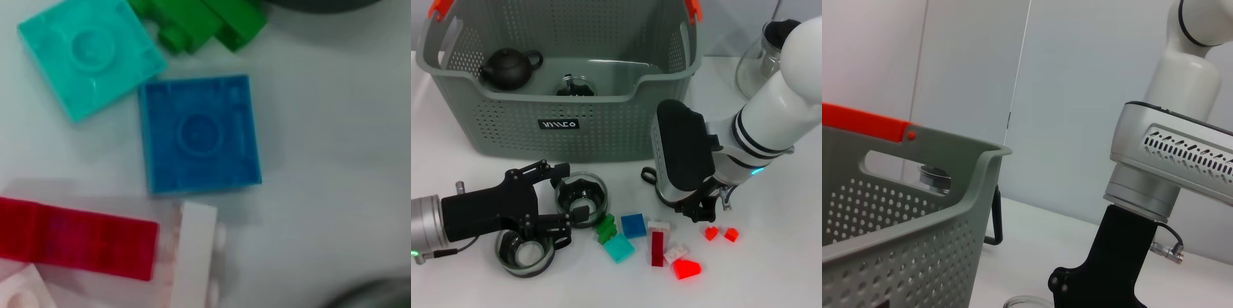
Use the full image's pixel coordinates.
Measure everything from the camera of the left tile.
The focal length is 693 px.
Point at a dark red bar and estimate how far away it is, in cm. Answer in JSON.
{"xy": [62, 236], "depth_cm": 18.4}
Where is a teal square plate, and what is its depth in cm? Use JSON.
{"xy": [89, 45], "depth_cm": 19.6}
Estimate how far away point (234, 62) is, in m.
0.21
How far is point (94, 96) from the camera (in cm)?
19.4
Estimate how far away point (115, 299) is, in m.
0.19
